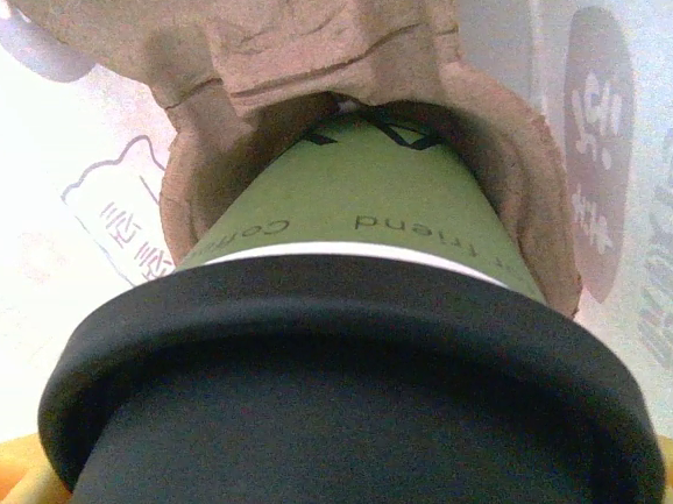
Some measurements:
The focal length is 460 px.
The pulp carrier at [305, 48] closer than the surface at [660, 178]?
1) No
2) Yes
2)
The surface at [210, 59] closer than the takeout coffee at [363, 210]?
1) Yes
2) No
2)
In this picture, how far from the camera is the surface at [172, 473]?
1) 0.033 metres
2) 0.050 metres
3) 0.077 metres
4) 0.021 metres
2)
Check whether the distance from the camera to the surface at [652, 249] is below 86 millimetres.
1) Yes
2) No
2)
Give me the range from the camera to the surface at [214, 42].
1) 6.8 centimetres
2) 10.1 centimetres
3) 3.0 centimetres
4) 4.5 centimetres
2)
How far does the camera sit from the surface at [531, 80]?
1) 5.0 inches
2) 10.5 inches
1)
